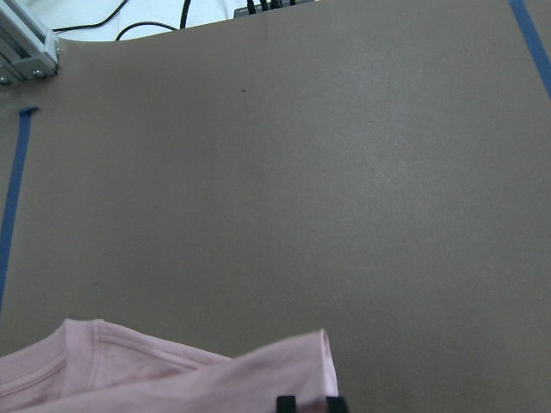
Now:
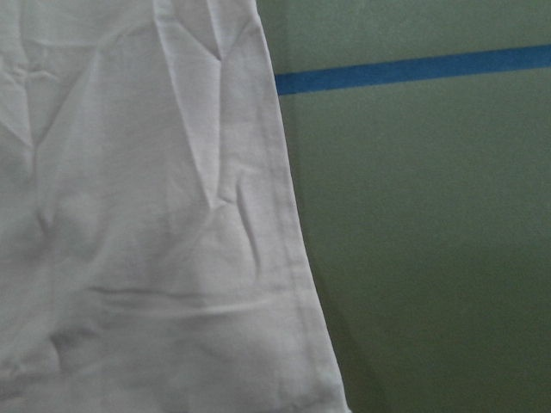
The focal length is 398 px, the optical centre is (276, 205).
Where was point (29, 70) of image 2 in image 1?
out of view
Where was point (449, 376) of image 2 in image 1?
out of view
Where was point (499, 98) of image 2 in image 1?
out of view
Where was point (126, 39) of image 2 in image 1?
out of view
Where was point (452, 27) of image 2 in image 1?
out of view
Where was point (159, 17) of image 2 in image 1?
out of view
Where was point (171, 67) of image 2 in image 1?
out of view
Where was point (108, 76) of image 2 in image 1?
out of view
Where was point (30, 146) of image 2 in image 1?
out of view
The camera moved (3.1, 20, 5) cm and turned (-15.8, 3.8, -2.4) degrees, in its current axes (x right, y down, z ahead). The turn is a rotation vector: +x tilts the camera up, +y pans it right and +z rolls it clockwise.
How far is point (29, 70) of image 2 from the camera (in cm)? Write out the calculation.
In image 1: out of view, so can't triangulate
Depth by eye ≈ 18.5 cm
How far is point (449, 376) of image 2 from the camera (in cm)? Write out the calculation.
In image 1: out of view, so can't triangulate
Depth by eye ≈ 15.9 cm
